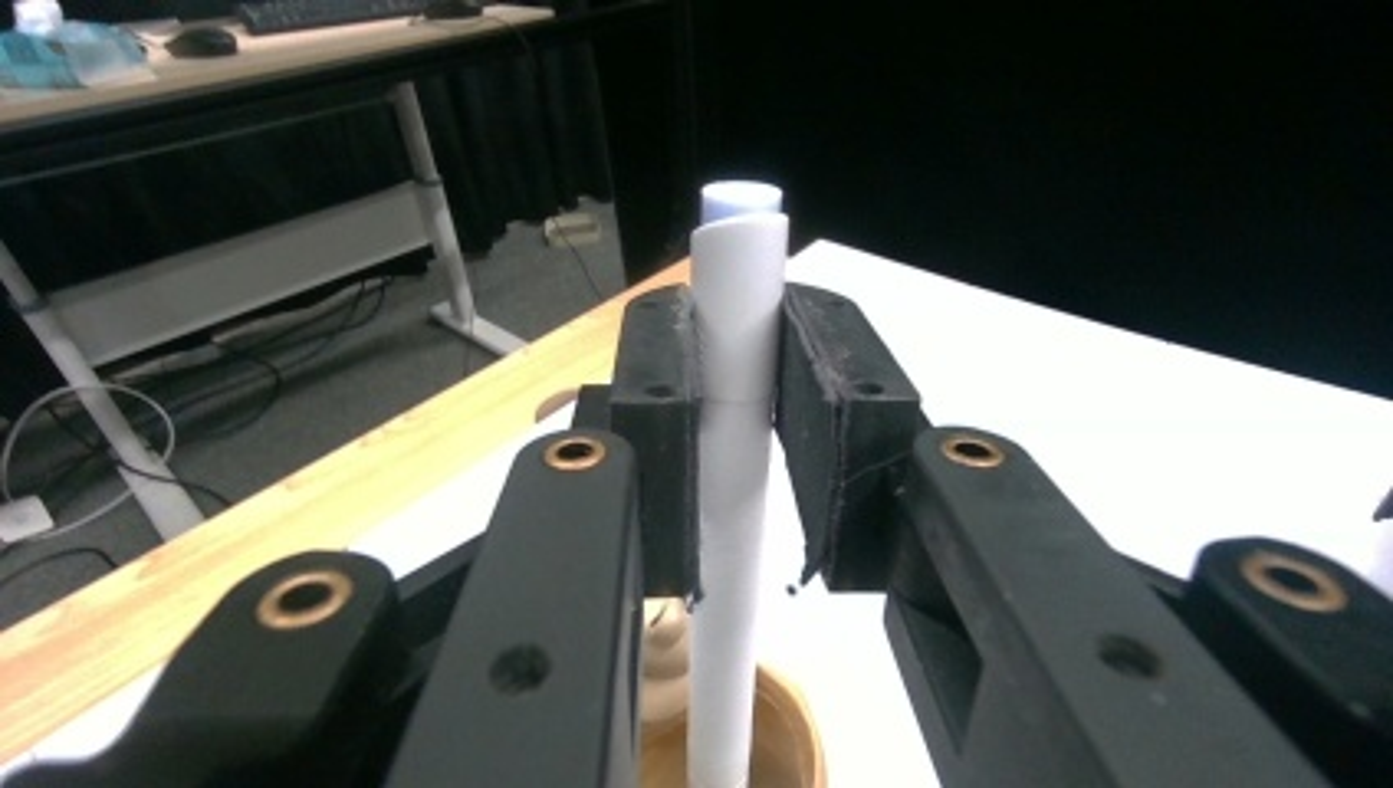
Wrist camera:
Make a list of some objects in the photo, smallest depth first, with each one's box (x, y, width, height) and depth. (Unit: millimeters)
1. blue tissue pack: [0, 23, 151, 66], 851 mm
2. black computer mouse: [164, 26, 73, 33], 1038 mm
3. white power strip: [0, 496, 53, 46], 1314 mm
4. white power strip: [542, 210, 59, 36], 2335 mm

